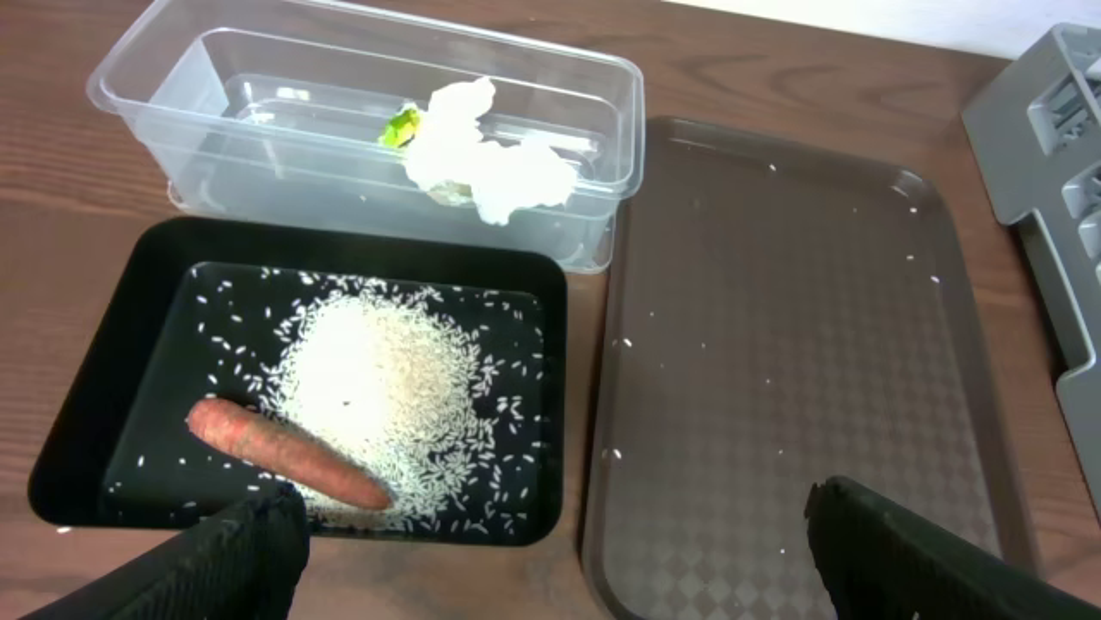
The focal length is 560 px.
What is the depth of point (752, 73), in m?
0.565
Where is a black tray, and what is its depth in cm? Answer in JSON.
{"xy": [150, 360], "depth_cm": 34.8}
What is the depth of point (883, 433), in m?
0.400
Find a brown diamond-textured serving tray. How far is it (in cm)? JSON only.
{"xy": [797, 372], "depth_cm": 41.3}
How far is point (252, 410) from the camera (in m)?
0.343
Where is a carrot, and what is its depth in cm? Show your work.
Position in the image: (231, 429)
Edges: (190, 410), (388, 502)
Apparent size = √((388 - 190)² + (502 - 410)²) = 218 px
True size ≈ 12.6 cm
Depth = focal length × true size / apparent size = 560 × 12.6 / 218 = 32.4 cm
